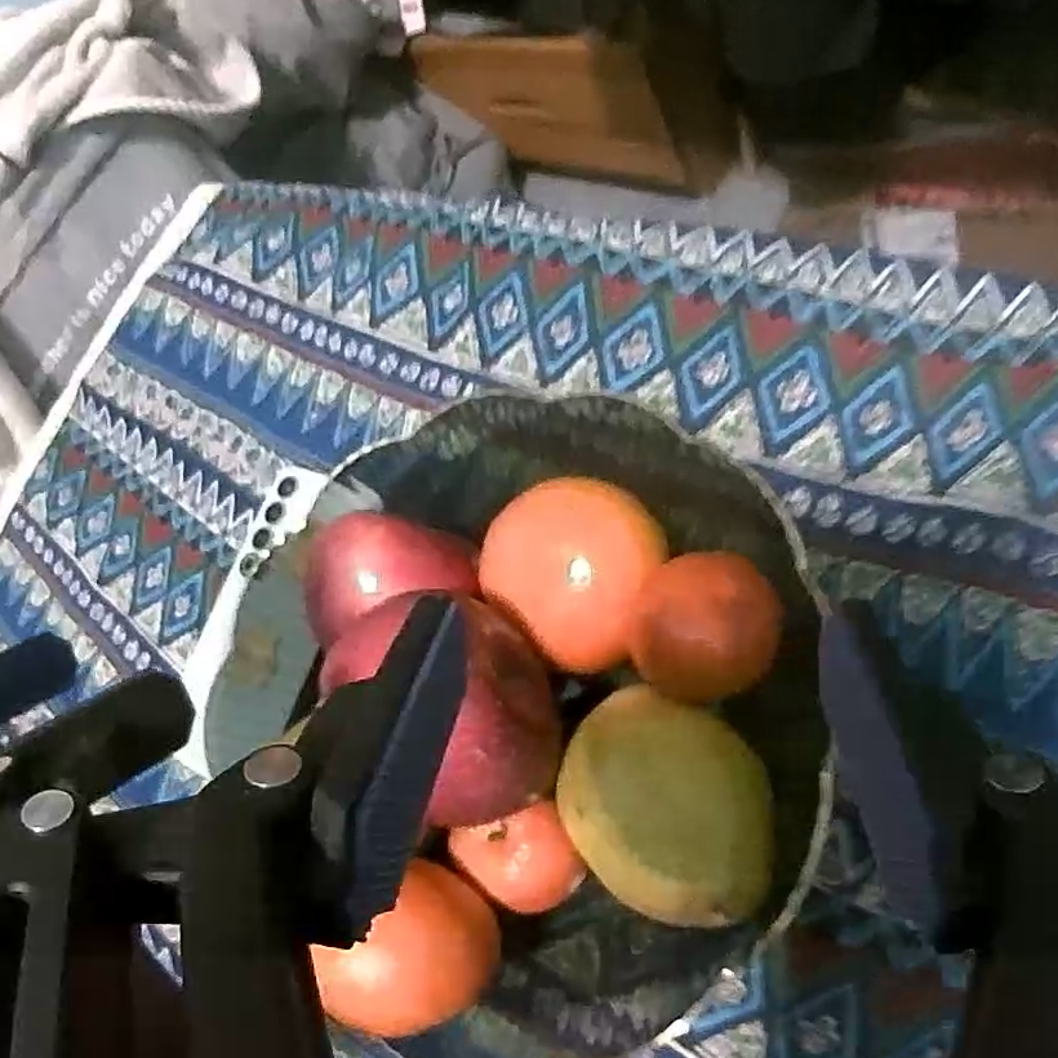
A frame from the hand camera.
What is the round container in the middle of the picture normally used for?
It is normally used for holding food.

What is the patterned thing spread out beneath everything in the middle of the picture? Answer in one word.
Cloth

Could you tell me the width of the small dark orange @ [707, 623]? [inches]
1.8 inches

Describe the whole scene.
A clear bowl of orange, red and green fruit sits on a blue patterned cloth, with black gripper jaws reaching in from both sides. Behind it are some crumpled grey fabric and a brown box-like object.

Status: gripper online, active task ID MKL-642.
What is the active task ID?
MKL-642

Farther one, the mango @ [668, 804] or the small dark orange @ [707, 623]?
the small dark orange

